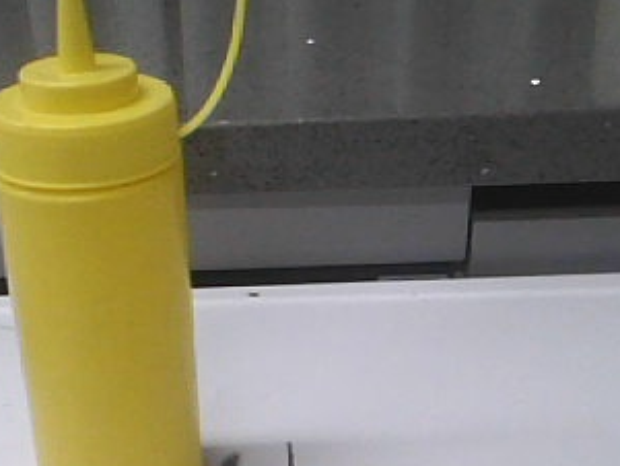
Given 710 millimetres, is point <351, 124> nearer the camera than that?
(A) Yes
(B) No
A
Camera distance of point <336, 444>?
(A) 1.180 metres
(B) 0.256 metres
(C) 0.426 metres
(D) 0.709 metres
C
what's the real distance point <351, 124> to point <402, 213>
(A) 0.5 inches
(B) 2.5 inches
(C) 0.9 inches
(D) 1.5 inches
B
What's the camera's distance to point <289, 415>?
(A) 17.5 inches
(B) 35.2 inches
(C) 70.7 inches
A
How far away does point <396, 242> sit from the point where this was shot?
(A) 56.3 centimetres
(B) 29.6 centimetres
A
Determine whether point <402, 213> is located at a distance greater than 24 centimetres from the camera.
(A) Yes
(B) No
A
